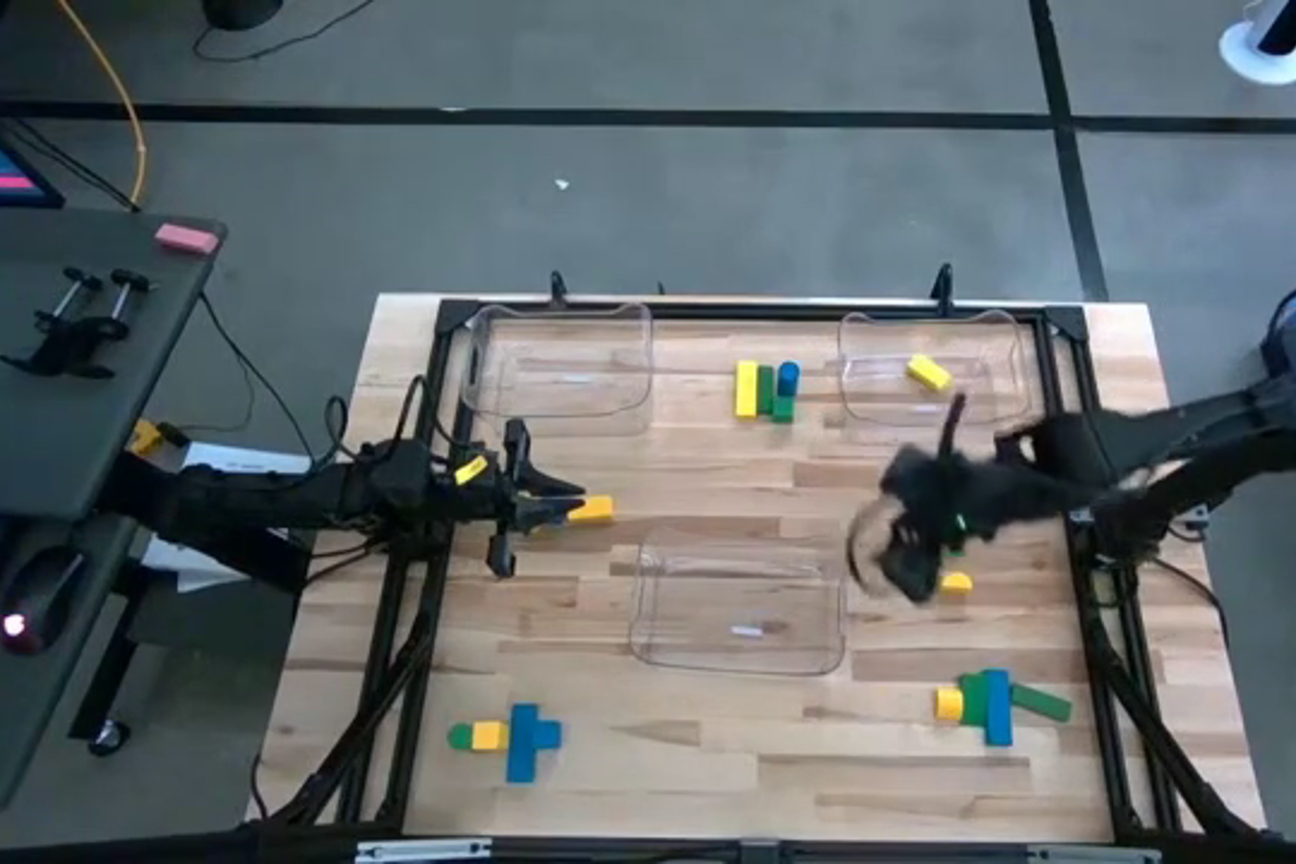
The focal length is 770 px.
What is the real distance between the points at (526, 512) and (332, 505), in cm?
21.4
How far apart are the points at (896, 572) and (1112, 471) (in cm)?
20.3
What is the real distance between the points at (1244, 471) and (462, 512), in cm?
82.0
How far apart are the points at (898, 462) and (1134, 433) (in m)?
0.202
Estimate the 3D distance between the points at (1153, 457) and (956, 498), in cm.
16.4
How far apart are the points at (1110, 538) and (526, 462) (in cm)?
69.3
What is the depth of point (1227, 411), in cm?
63.4
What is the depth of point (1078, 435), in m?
0.621
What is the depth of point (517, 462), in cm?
89.9
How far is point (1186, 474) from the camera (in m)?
0.814
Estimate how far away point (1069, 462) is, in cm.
61.7
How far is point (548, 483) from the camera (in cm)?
88.6
